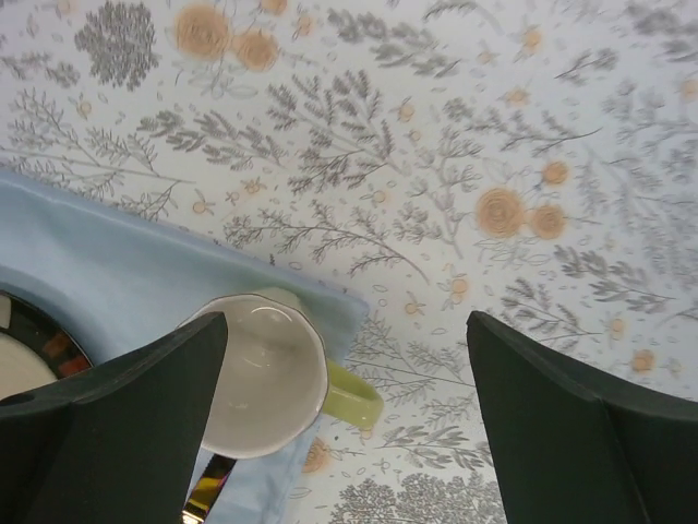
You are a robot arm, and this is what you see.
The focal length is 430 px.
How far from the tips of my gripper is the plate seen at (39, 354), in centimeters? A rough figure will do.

26cm

